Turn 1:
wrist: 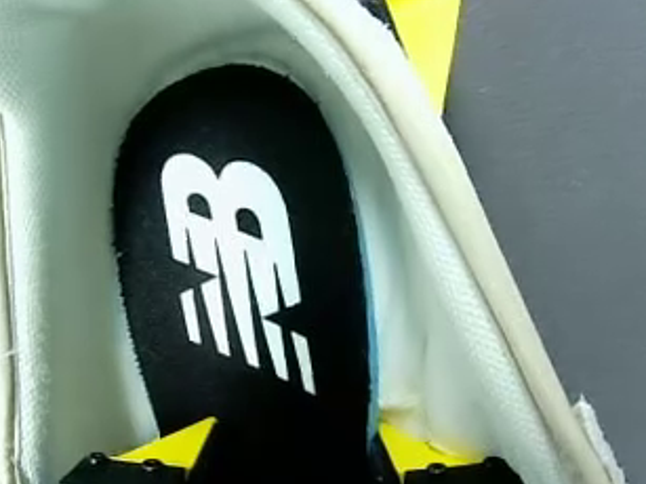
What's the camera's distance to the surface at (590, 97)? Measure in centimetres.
11.7

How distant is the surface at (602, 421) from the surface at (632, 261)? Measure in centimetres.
5.0

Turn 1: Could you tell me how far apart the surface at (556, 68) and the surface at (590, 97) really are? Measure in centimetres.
1.4

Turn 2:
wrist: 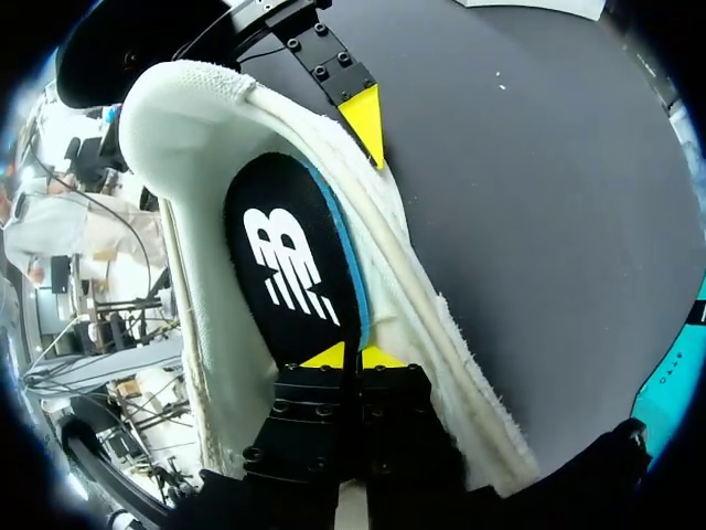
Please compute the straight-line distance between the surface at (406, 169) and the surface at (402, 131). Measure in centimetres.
2.6

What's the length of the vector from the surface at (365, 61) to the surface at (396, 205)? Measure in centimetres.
12.6

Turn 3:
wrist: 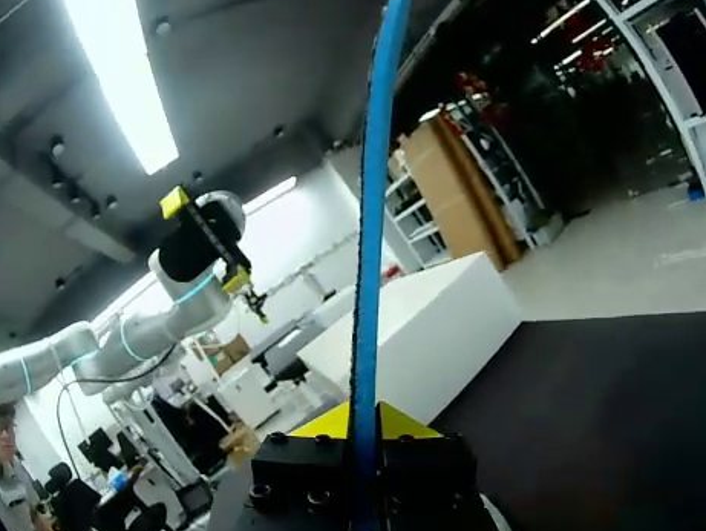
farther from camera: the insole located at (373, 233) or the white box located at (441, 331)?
white box

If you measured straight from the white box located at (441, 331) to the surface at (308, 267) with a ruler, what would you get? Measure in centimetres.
387.6

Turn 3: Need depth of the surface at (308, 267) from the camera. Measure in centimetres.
424.6

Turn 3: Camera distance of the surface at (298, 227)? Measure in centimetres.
498.2

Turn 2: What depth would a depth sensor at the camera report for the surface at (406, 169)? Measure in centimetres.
12.5

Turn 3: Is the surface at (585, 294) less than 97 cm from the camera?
Nope.

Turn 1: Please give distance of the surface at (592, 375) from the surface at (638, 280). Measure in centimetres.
3.2

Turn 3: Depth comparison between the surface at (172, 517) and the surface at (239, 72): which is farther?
surface at (239, 72)

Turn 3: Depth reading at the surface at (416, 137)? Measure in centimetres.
335.5

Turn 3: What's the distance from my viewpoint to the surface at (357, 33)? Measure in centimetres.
323.9

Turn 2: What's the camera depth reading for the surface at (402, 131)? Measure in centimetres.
12.5

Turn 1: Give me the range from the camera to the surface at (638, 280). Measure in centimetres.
11.1

